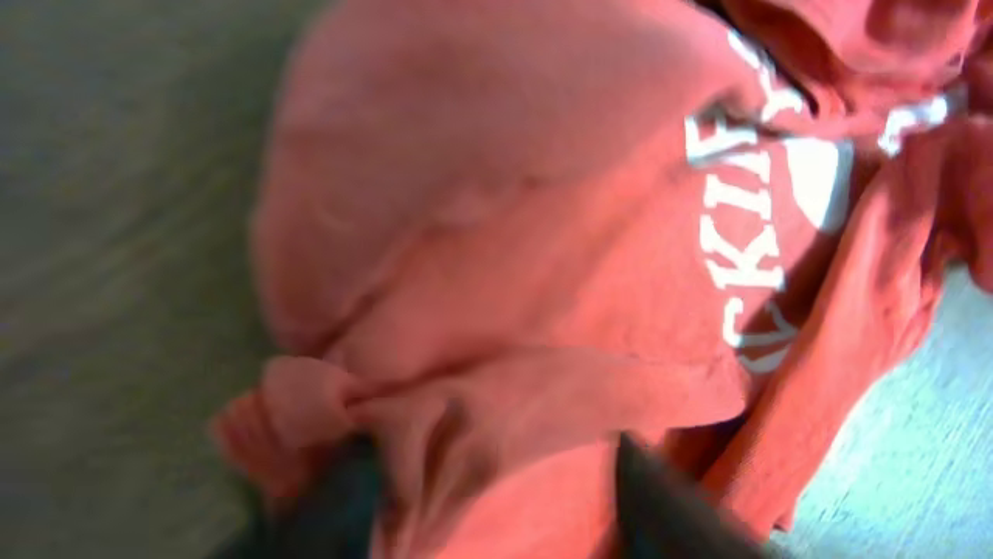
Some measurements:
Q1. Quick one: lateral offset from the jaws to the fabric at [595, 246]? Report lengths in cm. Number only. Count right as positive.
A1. 2.7

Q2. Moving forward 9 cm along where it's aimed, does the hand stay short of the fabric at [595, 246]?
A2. No

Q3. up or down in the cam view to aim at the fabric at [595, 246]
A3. up

